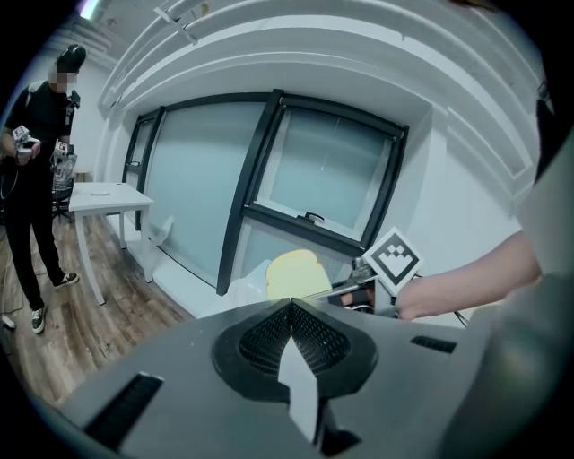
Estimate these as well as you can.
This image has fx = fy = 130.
<question>I wonder if the surface at column 278, row 294 is further away from the camera than the surface at column 211, row 182. Format: JSON</question>
<answer>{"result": false}</answer>
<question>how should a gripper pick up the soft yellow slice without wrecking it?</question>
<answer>gently, by the edges, without squeezing</answer>
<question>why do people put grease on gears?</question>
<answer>it cuts down friction and wear so the gears run smoothly and last longer.</answer>
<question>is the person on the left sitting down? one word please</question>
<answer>no</answer>
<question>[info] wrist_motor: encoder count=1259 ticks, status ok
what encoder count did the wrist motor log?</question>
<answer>1259 ticks</answer>
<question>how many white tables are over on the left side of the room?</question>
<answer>just one</answer>
